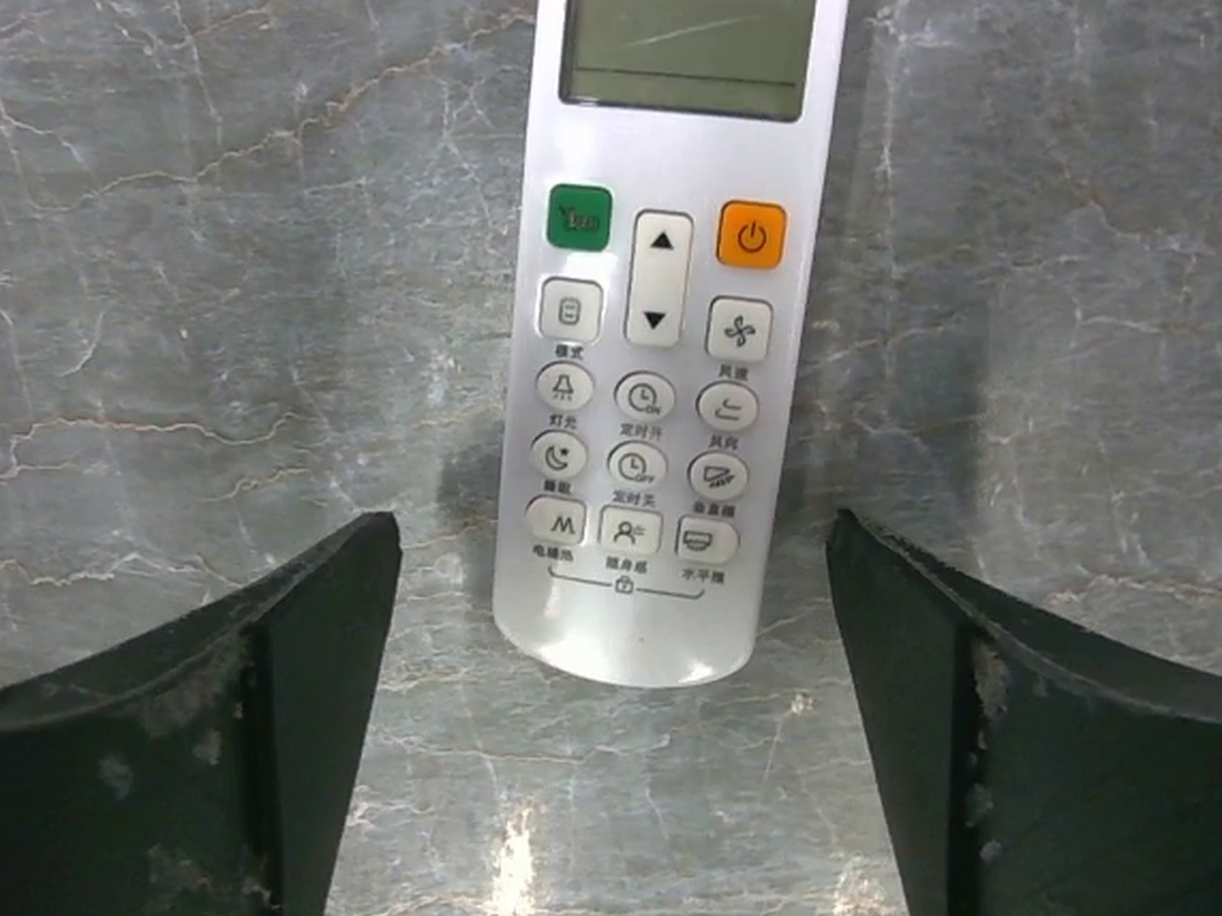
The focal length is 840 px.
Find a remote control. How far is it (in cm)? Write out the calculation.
Position in the image: (685, 58)
Endpoints: (515, 283), (803, 308)
Apparent size = sqrt((803 - 515)**2 + (308 - 283)**2) = 289 px
Physical size ~ 4.5 cm
Depth = focal length * physical size / apparent size = 840 * 4.5 / 289 = 13.1 cm
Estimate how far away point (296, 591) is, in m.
0.107
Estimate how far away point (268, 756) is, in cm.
9.7
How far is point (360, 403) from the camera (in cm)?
16.6
